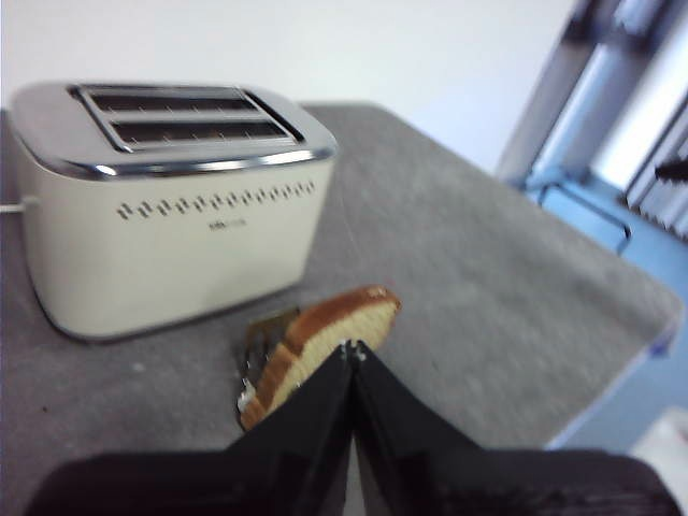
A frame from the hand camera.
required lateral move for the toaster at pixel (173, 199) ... left
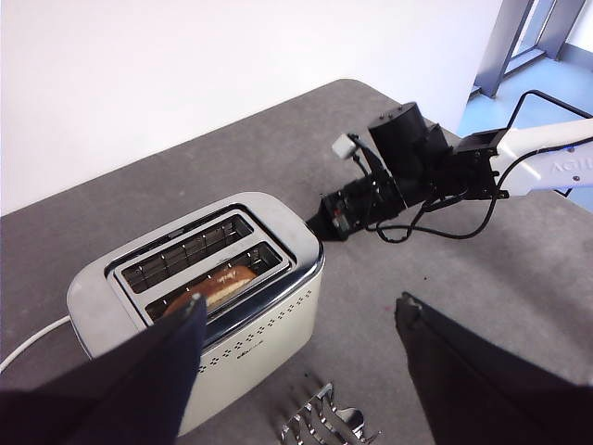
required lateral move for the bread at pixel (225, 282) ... left
